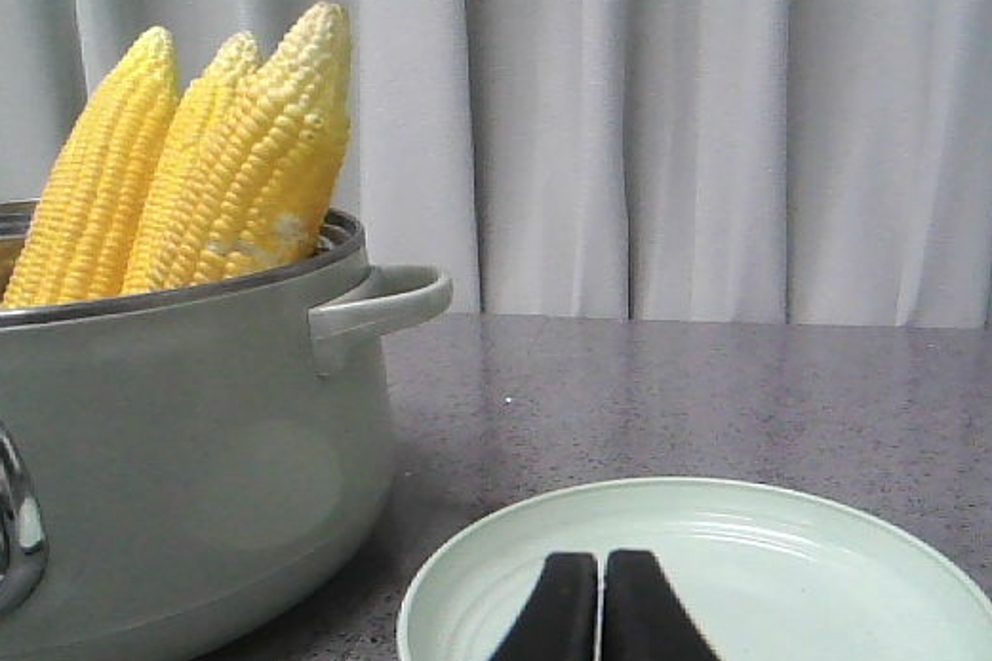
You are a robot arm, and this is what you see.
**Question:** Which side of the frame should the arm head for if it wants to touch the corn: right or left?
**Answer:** left

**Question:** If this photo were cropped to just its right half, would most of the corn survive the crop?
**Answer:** no

